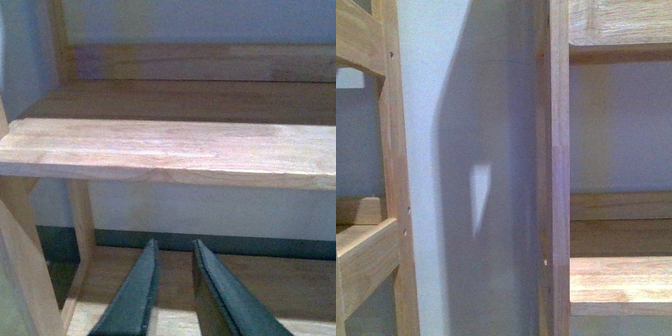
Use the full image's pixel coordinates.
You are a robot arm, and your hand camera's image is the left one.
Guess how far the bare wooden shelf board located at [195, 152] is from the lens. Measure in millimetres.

Maybe 318 millimetres.

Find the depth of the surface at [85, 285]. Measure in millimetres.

The surface at [85, 285] sits about 676 millimetres away.

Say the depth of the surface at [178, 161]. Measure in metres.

Maybe 0.303 metres.

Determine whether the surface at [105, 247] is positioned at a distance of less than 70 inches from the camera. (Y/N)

Y

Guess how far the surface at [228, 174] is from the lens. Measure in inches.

I'd say 11.5 inches.

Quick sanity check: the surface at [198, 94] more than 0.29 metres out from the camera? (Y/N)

Y

